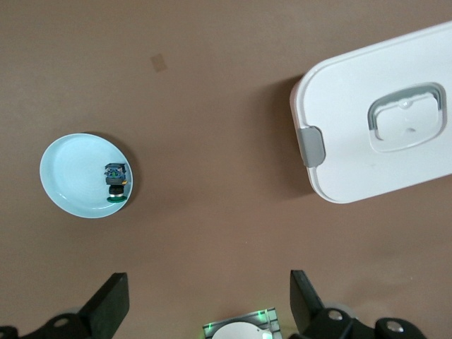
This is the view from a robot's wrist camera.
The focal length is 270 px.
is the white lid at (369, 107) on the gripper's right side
Yes
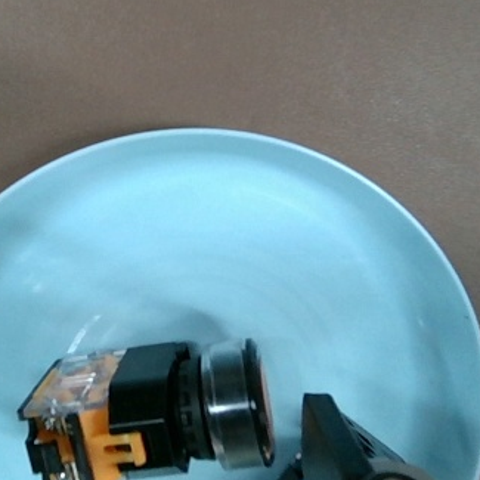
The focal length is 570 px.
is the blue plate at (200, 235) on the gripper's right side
Yes
